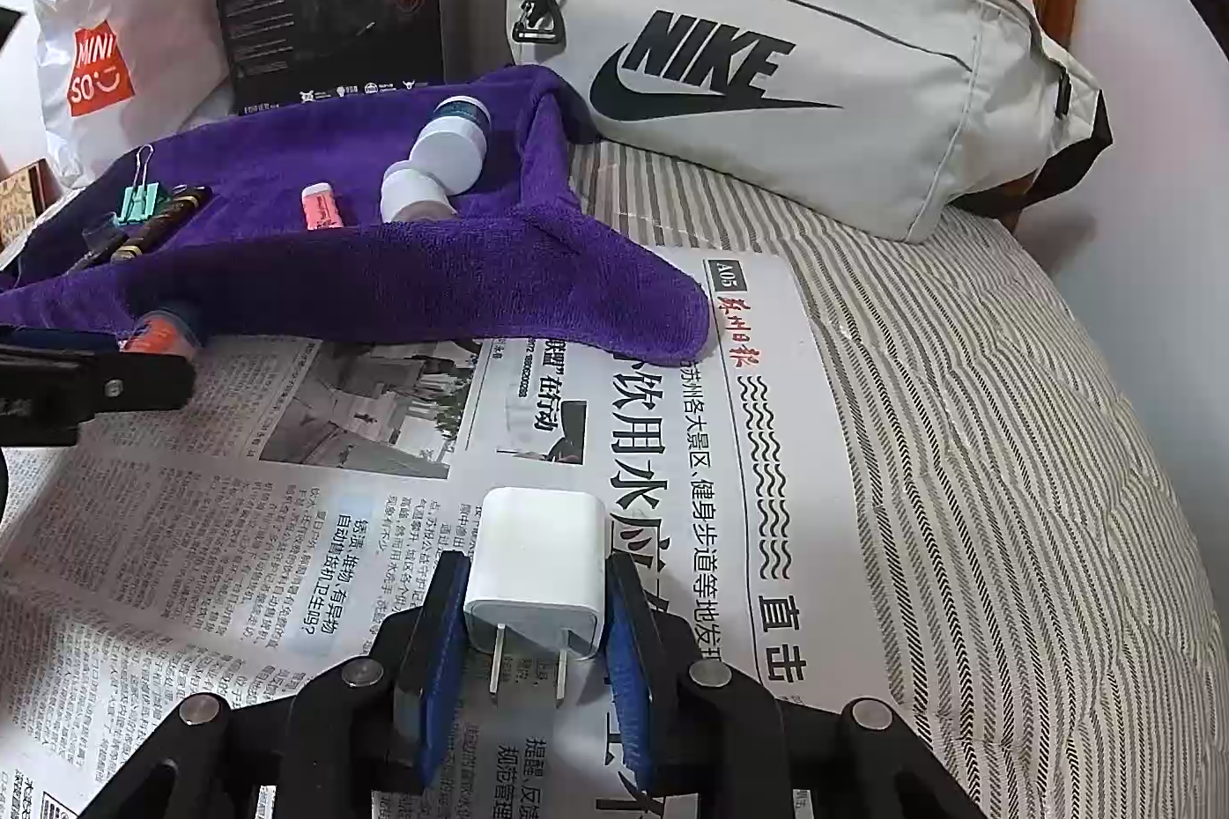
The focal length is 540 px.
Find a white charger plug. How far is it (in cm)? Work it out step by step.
Location: (536, 564)
Edge pixels: (467, 590), (605, 600)
Size in the image = √((605 - 467)² + (600 - 590)²) = 138 px
Real size ≈ 2.6 cm
Distance = focal length · real size / size in the image = 540 · 2.6 / 138 = 10.2 cm
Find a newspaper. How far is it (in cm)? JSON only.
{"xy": [239, 543], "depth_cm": 13.1}
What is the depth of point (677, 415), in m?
0.157
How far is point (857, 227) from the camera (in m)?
0.253
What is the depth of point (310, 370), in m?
0.177
